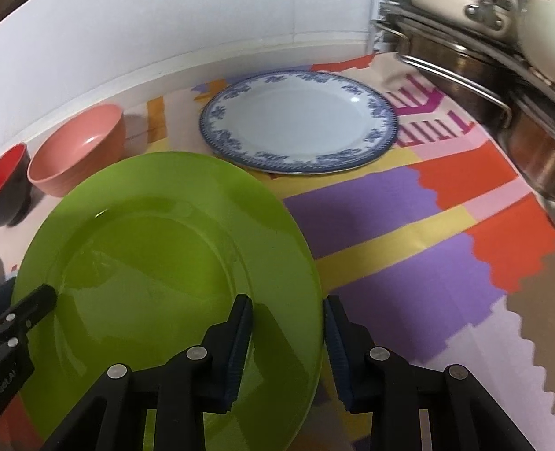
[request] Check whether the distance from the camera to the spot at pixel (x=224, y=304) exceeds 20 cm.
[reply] No.
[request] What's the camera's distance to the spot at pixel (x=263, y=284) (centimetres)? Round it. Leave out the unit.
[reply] 12
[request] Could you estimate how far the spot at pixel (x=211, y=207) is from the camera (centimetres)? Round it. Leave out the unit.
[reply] 15
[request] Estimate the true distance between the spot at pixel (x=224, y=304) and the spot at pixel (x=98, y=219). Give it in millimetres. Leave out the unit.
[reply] 112
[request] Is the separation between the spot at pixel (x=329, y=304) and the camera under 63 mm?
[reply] No.
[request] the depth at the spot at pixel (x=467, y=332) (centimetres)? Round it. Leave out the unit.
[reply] 14
